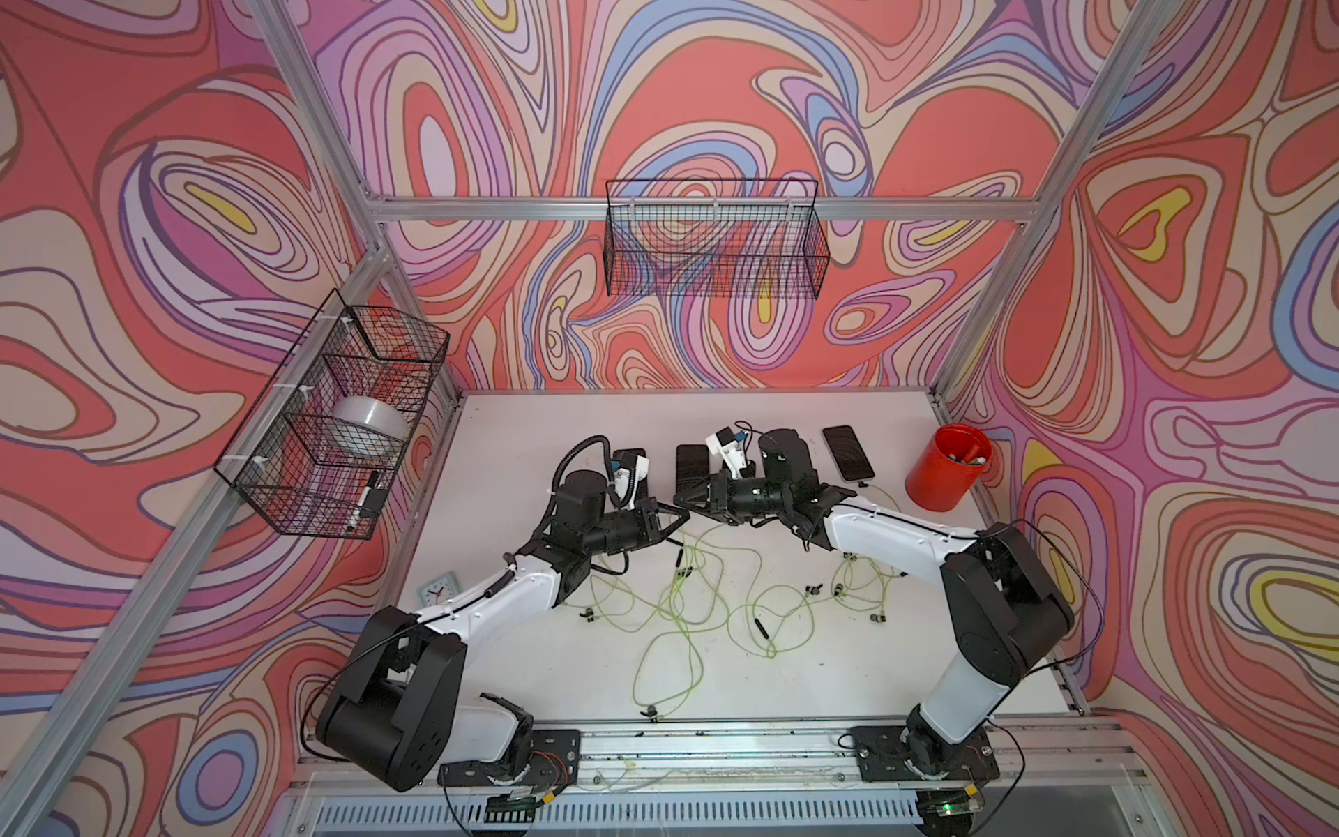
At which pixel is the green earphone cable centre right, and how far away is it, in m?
(752, 603), 0.899 m
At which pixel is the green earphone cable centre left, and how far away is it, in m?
(662, 713), 0.795 m
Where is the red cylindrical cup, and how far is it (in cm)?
(955, 456), 101.3 cm
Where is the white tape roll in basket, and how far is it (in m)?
(375, 413), 0.753 m
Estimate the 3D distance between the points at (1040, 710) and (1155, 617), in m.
0.222
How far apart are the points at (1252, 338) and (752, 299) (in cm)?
73.2
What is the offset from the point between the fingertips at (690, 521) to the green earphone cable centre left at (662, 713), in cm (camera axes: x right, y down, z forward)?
-4.3, 29.5, -1.9
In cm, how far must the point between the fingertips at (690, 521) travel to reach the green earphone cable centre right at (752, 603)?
21.2
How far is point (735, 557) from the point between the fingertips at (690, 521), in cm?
19.1
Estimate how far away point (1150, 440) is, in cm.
71.4
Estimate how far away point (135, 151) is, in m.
0.532
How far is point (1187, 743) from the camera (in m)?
0.672
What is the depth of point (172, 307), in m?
0.570
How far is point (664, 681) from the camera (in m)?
0.826
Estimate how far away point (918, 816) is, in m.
0.714
